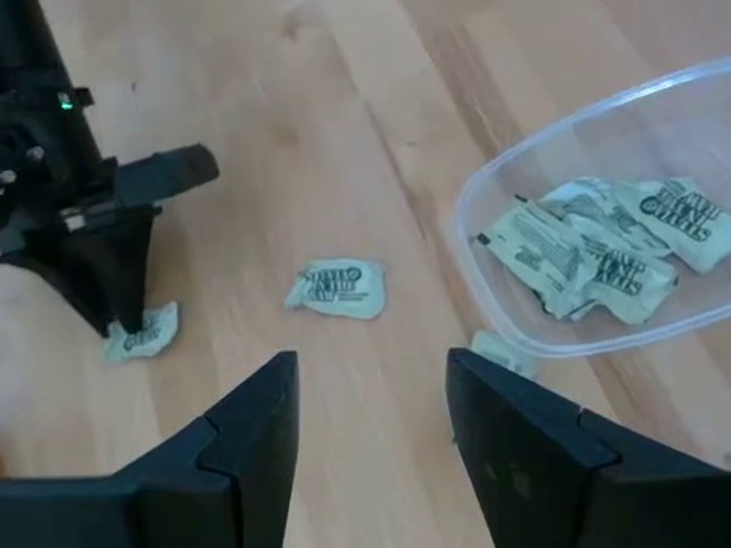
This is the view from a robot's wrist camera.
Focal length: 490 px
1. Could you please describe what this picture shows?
Black robot grippers are working over a light wooden surface with small pale printed packets, some lying loose and others in a clear plastic container.
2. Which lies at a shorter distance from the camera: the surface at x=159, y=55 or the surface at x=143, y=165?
surface at x=143, y=165
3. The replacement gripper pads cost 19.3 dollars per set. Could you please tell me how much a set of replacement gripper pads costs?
A set of replacement gripper pads costs 19.3 dollars.
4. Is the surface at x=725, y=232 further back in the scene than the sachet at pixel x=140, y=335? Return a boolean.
False
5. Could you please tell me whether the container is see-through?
Yes, the container is see-through.
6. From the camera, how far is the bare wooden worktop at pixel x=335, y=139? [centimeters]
30.8
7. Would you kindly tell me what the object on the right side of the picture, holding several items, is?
It is a clear plastic container.
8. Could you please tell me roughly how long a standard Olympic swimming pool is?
A standard Olympic swimming pool is 50 metres long.
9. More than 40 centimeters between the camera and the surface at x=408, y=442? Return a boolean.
False
